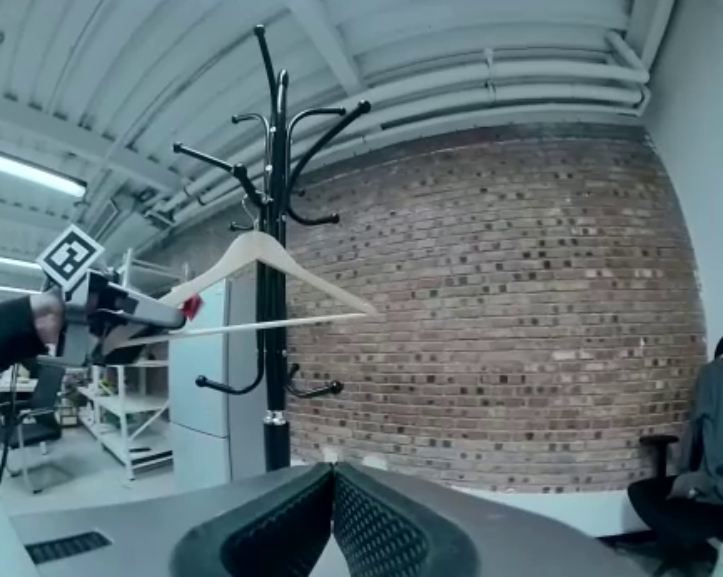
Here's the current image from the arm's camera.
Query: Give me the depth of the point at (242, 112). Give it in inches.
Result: 65.7 in
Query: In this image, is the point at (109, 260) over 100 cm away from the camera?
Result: yes
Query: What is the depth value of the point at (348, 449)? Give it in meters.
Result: 1.345 m
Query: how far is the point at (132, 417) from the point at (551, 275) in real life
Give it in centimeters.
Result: 365.2 cm
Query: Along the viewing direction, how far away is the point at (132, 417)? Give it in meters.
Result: 1.765 m
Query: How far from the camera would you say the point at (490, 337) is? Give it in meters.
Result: 1.235 m
